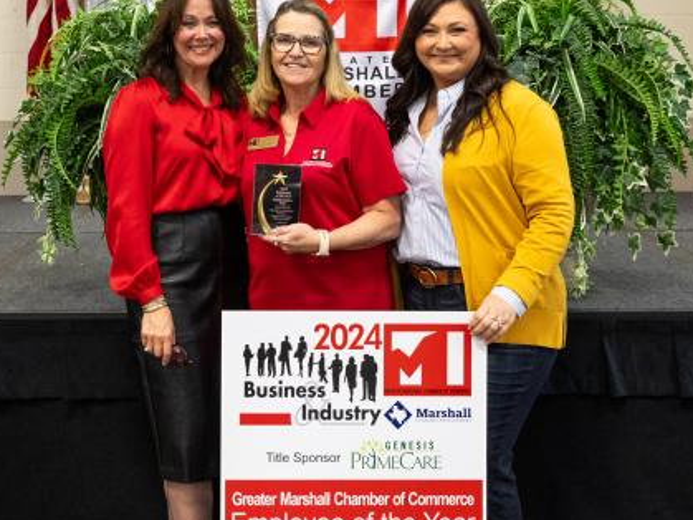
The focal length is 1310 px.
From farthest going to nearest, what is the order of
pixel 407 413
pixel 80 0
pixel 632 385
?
pixel 80 0, pixel 632 385, pixel 407 413

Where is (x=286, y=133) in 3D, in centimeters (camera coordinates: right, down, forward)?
(-11, -24, 253)

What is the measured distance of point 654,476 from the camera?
2.97 m

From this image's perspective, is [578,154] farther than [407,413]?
Yes

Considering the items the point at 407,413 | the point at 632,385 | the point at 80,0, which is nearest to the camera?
the point at 407,413

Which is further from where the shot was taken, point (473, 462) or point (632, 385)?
point (632, 385)

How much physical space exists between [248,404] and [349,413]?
0.19 metres

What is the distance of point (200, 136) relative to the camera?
8.31 feet

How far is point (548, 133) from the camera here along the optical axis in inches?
96.8

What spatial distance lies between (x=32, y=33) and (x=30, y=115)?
447cm

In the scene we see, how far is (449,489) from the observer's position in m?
2.48

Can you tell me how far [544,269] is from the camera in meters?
2.40

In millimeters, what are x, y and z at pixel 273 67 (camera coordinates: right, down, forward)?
(-140, -370, 2521)

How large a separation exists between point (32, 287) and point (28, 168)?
1.29ft

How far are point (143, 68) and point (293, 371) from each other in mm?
675

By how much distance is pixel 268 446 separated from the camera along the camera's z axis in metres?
2.48

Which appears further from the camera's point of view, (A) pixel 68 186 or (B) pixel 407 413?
(A) pixel 68 186

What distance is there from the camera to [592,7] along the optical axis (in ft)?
10.5

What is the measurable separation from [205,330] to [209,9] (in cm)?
63

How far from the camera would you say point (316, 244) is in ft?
7.97

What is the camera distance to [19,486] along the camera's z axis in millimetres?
2996

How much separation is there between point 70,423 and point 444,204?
106cm

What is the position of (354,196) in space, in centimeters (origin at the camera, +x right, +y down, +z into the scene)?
(2, -12, 251)
